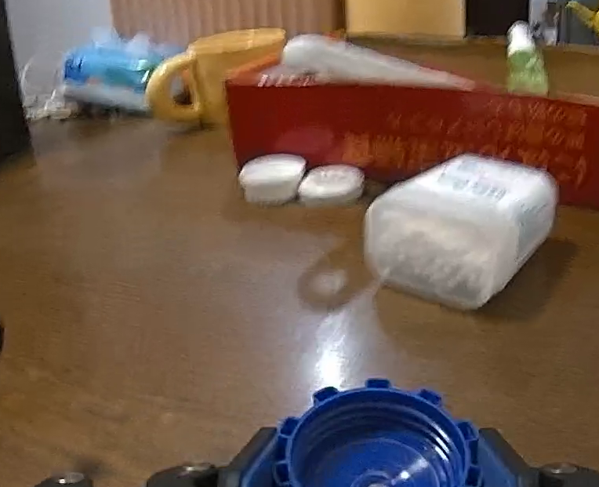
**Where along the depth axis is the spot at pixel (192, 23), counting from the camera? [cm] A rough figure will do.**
68 centimeters

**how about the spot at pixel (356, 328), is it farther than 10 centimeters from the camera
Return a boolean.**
True

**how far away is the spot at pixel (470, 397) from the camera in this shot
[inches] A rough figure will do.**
8 inches

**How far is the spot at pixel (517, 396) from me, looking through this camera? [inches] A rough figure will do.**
8 inches

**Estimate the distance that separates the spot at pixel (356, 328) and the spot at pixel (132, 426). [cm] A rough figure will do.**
10 centimeters

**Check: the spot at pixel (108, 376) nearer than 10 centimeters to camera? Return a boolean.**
False

